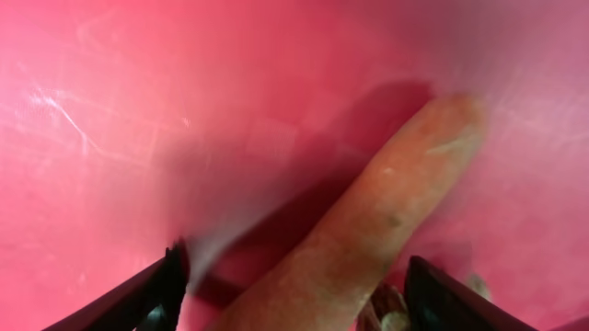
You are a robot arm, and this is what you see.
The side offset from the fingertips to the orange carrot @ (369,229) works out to 0.020m right.
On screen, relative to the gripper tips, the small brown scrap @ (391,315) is lower.
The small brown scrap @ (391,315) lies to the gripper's right.
